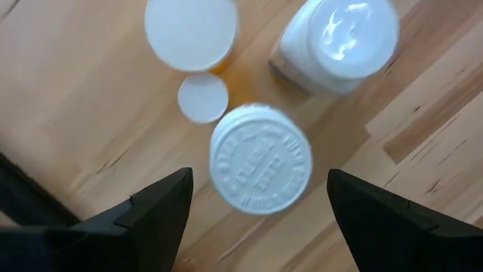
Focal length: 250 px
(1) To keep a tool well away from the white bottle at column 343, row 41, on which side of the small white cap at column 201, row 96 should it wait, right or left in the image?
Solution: left
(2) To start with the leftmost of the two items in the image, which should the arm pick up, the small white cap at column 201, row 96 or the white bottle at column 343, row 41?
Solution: the small white cap
